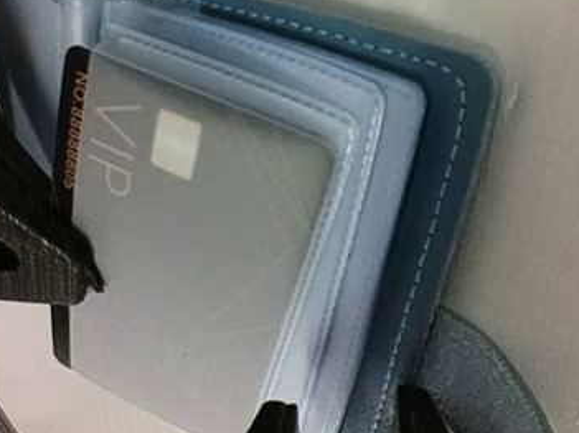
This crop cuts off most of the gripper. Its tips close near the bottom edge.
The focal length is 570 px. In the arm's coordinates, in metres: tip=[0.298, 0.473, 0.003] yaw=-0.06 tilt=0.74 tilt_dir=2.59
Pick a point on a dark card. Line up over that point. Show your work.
Dark card: pixel (70, 160)
Going straight down, the gripper lands at: (337, 421)
Error right in the image ≈ -0.050 m
Error up in the image ≈ 0.047 m
Image right, in the arm's axes = (cos(yaw), sin(yaw)) = (cos(-0.06), sin(-0.06)) = (0.998, -0.060)
Image up, in the arm's axes = (-sin(yaw), cos(yaw)) = (0.060, 0.998)
Move = error right × image right + error up × image up = -0.050 × (0.998, -0.060) + 0.047 × (0.060, 0.998) = (-0.047, 0.050) m
Goal = tip + move = (0.298, 0.473) + (-0.047, 0.050) = (0.251, 0.523) m
Distance to move = √((-0.047)² + 0.050²) = 0.069 m
Lined up before the move (within 0.02 m)? 0.069 ≥ 0.02, so no
